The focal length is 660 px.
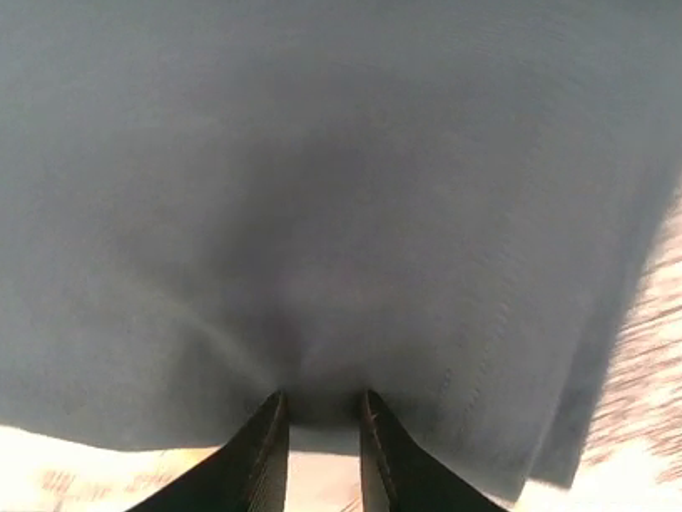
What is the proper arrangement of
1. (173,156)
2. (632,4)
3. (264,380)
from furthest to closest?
(264,380) > (173,156) > (632,4)

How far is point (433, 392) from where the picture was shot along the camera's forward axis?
0.498ft

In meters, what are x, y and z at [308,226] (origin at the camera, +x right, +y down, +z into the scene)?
(-0.007, -0.006, 0.138)

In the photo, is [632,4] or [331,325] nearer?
[632,4]

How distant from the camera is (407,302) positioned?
14.4 cm

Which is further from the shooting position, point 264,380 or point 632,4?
point 264,380

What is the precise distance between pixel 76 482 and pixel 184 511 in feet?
0.35

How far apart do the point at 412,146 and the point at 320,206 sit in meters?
0.02

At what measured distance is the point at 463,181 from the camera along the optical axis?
132 millimetres

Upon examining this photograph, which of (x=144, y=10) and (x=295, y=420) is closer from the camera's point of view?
(x=144, y=10)

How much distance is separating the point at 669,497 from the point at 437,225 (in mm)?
91

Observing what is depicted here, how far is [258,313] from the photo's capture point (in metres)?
0.15

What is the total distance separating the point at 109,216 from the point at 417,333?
0.232ft

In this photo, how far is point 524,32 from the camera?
0.12 metres

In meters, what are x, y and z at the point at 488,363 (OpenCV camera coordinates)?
(0.034, 0.025, 0.148)

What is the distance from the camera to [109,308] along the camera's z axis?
14.6cm

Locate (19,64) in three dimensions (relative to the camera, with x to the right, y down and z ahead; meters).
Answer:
(-0.060, -0.036, 0.125)

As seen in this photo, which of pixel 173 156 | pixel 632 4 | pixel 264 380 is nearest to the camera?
pixel 632 4

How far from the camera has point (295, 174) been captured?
0.13 meters

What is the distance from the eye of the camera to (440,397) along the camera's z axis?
0.499 ft

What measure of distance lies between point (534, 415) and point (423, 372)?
29 millimetres

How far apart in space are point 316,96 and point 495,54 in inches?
1.27

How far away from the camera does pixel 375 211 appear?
136 millimetres
